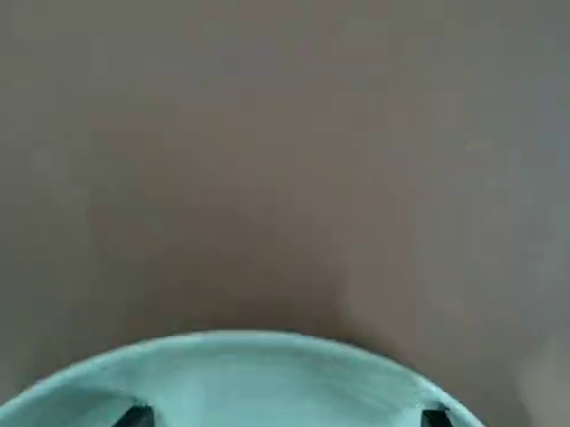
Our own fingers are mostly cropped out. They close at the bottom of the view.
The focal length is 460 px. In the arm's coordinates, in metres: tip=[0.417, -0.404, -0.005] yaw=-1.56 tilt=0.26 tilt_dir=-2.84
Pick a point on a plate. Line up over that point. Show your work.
Plate: pixel (278, 396)
Where the gripper would land: (291, 414)
Offset right in the image ≈ -0.004 m
Offset up in the image ≈ 0.013 m
Image right, in the arm's axes = (cos(yaw), sin(yaw)) = (cos(-1.56), sin(-1.56)) = (0.011, -1.000)
Image up, in the arm's axes = (-sin(yaw), cos(yaw)) = (1.000, 0.011)
Move = offset right * image right + offset up * image up = -0.004 * (0.011, -1.000) + 0.013 * (1.000, 0.011) = (0.013, 0.004) m
New position = tip + move = (0.417, -0.404) + (0.013, 0.004) = (0.430, -0.400) m
Length of the move = sqrt(0.013^2 + 0.004^2) = 0.014 m
Lined up already (within 0.02 m)? 0.014 < 0.02, so yes
